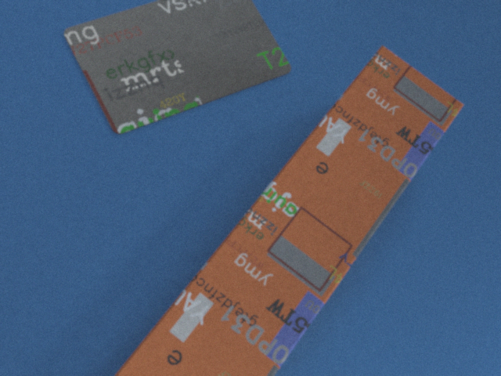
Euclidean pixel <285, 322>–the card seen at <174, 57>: 13.7 centimetres.
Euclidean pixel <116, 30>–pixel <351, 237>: 14.1 centimetres.
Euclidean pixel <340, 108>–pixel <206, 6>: 9.4 centimetres.
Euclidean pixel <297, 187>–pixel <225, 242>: 3.4 centimetres.
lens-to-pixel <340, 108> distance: 30.9 centimetres.
